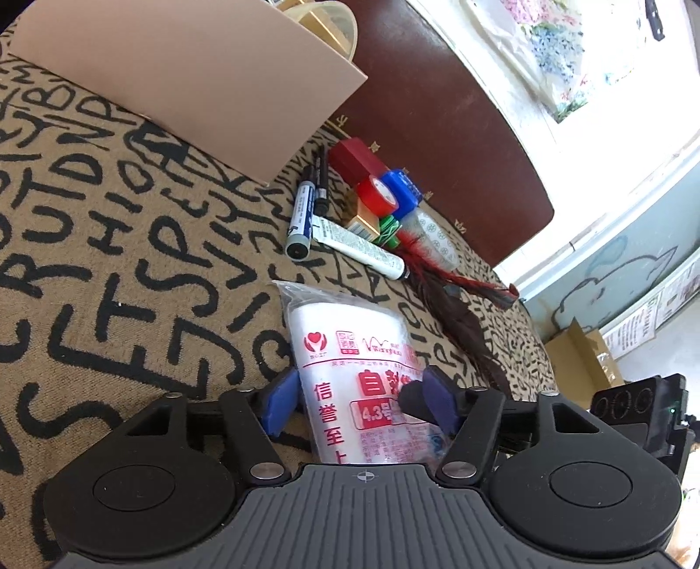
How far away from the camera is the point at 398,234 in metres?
0.348

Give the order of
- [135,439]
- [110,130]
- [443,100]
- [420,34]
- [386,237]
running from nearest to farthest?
[135,439] → [110,130] → [386,237] → [420,34] → [443,100]

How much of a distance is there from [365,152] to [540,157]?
45.1cm

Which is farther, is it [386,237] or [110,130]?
[386,237]

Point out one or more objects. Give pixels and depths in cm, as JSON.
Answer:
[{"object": "tube", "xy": [361, 247], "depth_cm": 29.1}, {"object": "marker", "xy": [302, 217], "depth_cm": 23.8}]

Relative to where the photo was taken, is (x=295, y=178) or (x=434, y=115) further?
(x=434, y=115)

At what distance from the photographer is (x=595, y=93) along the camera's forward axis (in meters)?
0.430

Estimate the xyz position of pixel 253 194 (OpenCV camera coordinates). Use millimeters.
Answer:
(-83, -78, 230)

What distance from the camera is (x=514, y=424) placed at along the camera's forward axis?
0.280ft

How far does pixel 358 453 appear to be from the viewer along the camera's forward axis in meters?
0.135

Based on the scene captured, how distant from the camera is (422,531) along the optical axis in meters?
0.044

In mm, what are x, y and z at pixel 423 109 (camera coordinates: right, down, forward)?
(99, -309, 467)

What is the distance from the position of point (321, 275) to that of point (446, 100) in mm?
416

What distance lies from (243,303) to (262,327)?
16 millimetres

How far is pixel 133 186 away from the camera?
14.6 cm

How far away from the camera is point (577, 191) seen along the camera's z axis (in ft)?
2.286

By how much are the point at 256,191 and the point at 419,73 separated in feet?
1.193

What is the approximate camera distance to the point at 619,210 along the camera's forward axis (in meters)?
0.762
